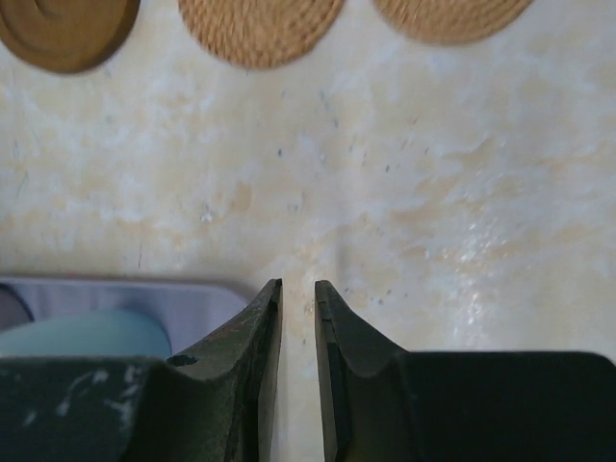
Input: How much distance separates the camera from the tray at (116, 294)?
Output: The scene depth at the tray at (116, 294) is 10.2 inches.
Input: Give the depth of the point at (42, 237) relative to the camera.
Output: The image puts the point at (42, 237) at a depth of 10.6 inches.
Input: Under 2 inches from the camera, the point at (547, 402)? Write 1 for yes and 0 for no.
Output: 1
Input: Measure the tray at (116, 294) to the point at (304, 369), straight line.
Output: The segment joining the tray at (116, 294) and the point at (304, 369) has a length of 5.5 inches.
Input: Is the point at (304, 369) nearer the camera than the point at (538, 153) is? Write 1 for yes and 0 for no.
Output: 0
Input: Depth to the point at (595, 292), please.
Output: The estimated depth of the point at (595, 292) from the camera is 8.0 inches.
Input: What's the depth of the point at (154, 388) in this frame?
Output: In camera coordinates, the point at (154, 388) has a depth of 1.3 inches.
